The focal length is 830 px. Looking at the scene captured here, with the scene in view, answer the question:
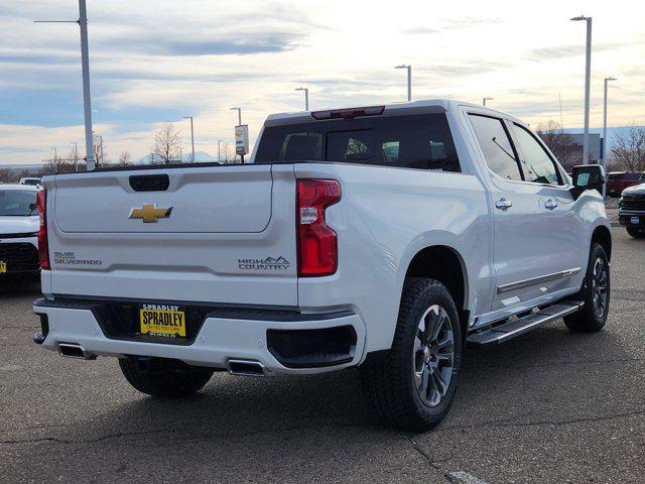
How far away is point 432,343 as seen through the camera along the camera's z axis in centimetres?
480

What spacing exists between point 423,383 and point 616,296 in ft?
19.5

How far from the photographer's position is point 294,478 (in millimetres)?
3988

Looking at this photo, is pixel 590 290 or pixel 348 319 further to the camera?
pixel 590 290

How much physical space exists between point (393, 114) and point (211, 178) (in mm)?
2093

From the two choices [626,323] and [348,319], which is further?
[626,323]

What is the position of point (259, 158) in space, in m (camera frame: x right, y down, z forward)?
(-0.49, -0.65, 6.48)

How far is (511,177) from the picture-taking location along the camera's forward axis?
20.0 ft

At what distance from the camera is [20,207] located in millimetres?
12094

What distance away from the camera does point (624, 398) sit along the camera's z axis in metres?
5.30

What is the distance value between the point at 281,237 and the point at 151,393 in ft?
6.90

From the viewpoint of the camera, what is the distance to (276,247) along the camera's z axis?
3.96 metres

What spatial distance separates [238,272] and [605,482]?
2.01m

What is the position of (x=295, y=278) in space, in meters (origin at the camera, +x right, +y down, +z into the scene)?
(-0.13, 0.18, 3.94)

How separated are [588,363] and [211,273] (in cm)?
349

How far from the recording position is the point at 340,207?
4.00 m

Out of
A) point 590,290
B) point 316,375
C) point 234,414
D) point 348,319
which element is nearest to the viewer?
point 348,319

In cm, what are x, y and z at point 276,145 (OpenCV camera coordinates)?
(-36, -75, 643)

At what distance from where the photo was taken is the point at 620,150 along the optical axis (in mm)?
69750

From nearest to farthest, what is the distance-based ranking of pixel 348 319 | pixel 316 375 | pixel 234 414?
1. pixel 348 319
2. pixel 234 414
3. pixel 316 375

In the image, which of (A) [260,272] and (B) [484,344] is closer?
(A) [260,272]

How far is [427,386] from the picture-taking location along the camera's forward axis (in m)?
4.77

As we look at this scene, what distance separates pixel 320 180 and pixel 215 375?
8.91 ft
